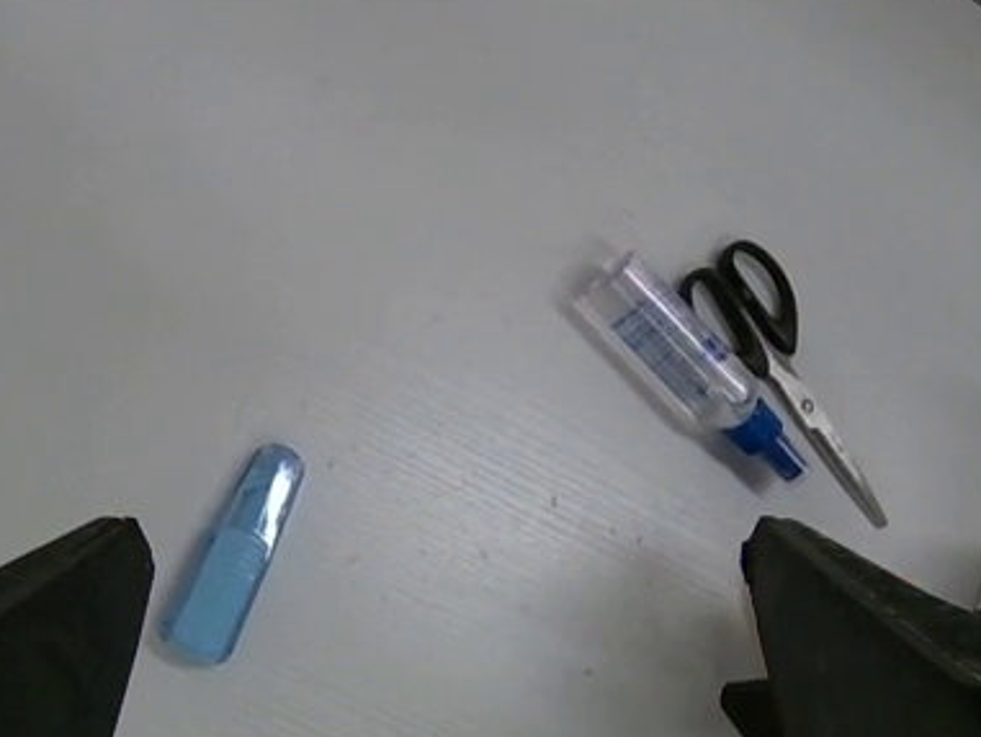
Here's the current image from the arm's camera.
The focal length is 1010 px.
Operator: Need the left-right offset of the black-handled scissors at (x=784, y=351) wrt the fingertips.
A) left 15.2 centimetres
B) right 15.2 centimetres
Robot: B
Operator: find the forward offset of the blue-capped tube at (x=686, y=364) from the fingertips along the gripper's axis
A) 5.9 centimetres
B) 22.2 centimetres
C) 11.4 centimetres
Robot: B
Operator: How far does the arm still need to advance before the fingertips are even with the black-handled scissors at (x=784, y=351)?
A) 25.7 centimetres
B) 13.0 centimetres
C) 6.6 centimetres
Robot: A
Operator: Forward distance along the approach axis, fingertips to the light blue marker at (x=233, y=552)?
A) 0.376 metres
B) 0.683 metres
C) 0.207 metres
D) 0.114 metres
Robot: D
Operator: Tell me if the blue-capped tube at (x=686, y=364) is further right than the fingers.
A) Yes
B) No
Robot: A
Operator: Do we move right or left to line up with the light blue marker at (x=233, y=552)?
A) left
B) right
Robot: A
